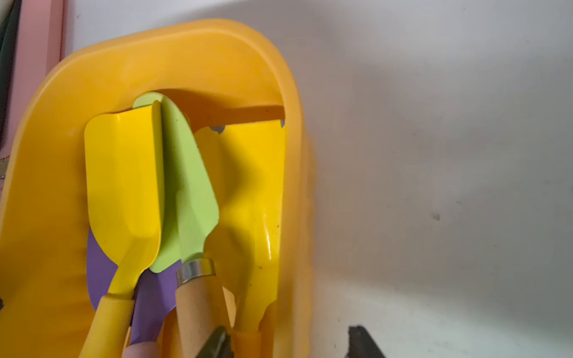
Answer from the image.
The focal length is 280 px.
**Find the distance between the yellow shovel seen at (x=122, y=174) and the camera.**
14.3 cm

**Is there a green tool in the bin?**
Yes, a light green one is lying among the others.

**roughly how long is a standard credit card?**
It's about 8.6 cm long.

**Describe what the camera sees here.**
A yellow-orange plastic bin sits on a pale surface, holding several colorful scoop- and spatula-like tools. The tools are yellow, green and purple, and one handle looks like wood with a metal collar. Dark gripper tips show at the bottom edge, and something pink is in the top left corner.

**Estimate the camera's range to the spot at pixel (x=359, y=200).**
14.7 cm

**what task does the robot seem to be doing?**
Probably picking up or putting away tools in a bin

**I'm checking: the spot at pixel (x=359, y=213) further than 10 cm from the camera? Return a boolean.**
true

